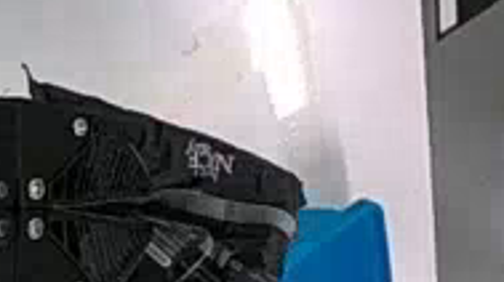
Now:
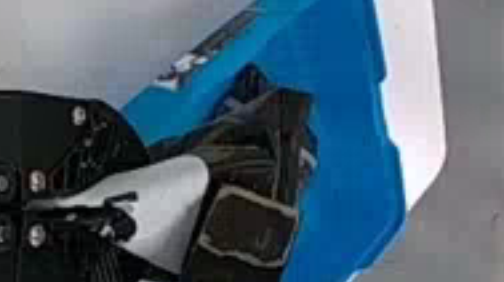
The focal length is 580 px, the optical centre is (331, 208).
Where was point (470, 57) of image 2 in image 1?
[464, 232]
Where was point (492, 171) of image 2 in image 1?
out of view
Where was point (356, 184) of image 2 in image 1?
out of view
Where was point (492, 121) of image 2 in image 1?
out of view
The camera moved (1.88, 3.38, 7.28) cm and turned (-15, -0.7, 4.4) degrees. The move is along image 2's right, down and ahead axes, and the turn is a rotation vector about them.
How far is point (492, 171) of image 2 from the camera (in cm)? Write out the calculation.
Same point in image 1: out of view, so can't triangulate
Depth by eye ≈ 333.4 cm
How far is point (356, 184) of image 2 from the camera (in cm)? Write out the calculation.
Same point in image 1: out of view, so can't triangulate
Depth by eye ≈ 60.7 cm
